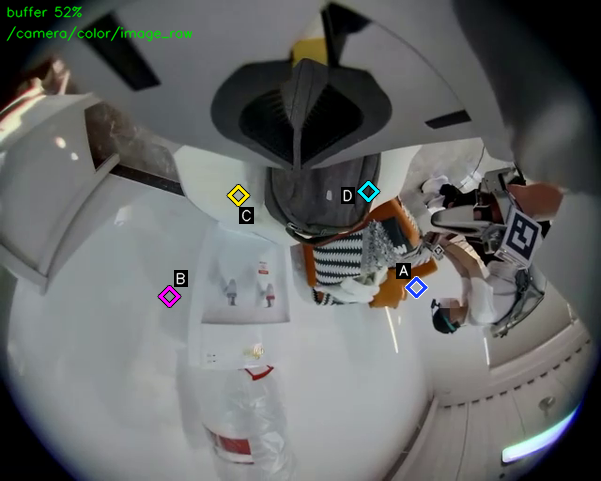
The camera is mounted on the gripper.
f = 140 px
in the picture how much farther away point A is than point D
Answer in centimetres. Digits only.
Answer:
138.0
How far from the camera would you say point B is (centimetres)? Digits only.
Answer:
42.1
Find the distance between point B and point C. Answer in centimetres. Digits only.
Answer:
50.1
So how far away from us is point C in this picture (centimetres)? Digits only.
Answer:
30.5
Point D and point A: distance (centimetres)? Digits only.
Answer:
230.5
